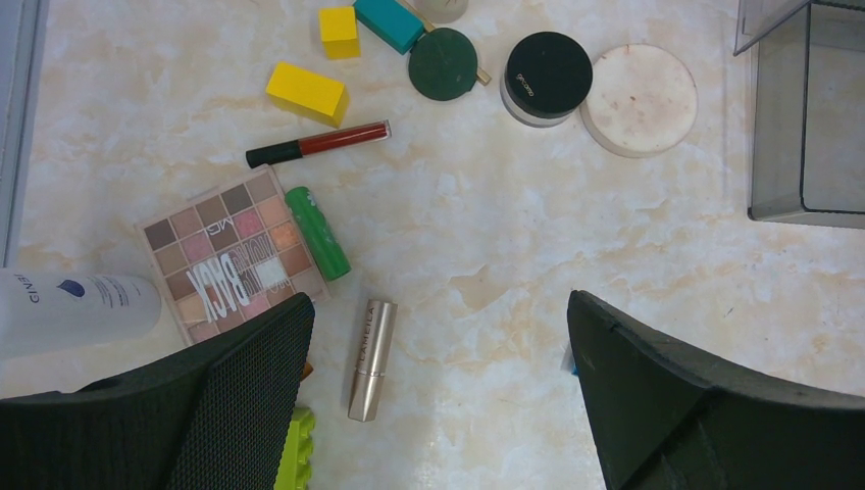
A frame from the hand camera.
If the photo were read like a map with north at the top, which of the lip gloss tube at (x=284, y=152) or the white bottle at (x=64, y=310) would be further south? the white bottle
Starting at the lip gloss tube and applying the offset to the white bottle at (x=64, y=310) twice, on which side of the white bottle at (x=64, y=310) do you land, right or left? left
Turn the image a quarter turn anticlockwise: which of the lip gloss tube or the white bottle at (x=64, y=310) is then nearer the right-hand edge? the white bottle
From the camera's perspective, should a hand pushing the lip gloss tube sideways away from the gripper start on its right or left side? right
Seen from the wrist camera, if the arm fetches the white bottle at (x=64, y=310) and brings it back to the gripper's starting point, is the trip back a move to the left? no
